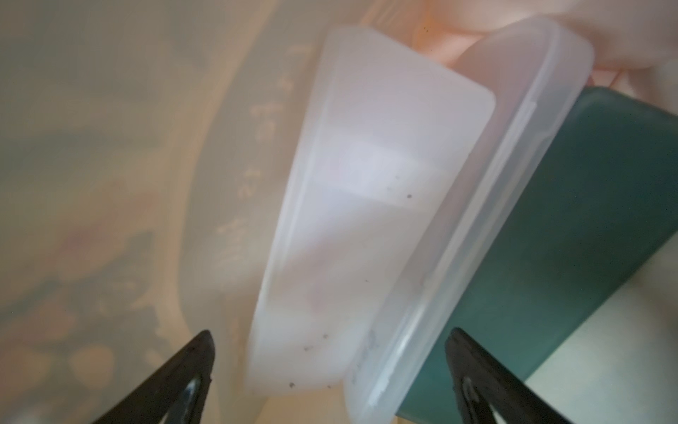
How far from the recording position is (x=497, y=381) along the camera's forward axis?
2.73 inches

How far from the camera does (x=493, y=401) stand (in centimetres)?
7.2

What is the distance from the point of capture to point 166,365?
0.075 m

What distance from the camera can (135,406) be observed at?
0.061 m

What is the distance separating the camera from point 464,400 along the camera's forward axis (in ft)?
0.283

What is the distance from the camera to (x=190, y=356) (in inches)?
3.16

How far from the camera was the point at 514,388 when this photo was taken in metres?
0.065

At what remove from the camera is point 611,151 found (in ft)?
0.332

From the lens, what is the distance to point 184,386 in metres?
0.077
